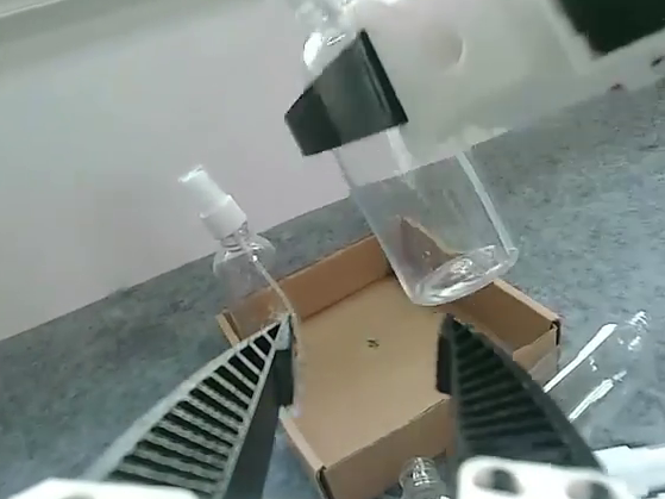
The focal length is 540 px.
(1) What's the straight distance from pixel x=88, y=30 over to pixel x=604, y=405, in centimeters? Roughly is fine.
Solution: roughly 42 cm
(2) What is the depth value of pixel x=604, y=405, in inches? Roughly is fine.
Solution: Pixel x=604, y=405 sits about 11 in away.
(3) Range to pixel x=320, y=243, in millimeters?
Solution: About 473 mm.
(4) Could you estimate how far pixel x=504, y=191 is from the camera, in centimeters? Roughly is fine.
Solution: I'd estimate 47 cm.
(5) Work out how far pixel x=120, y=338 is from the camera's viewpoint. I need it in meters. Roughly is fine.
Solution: Looks like 0.43 m.
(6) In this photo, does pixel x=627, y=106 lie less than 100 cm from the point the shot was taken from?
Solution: yes
